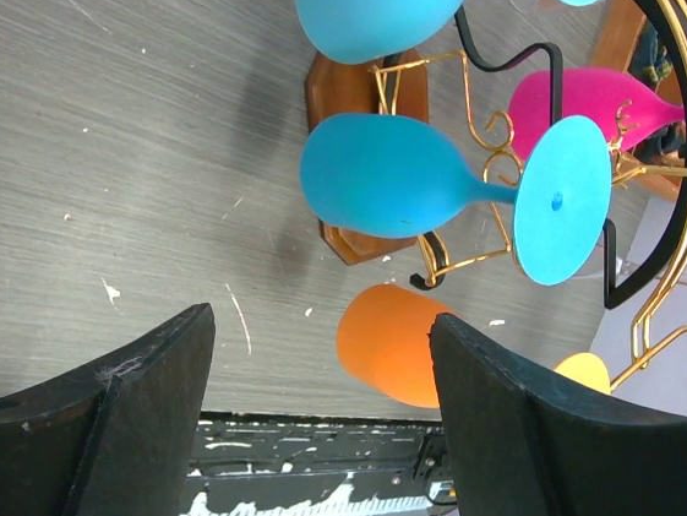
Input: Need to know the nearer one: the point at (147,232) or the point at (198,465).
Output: the point at (147,232)
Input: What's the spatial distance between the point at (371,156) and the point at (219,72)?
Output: 18.2 cm
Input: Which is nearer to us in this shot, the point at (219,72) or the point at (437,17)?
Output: the point at (437,17)
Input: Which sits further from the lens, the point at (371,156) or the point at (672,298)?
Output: the point at (672,298)
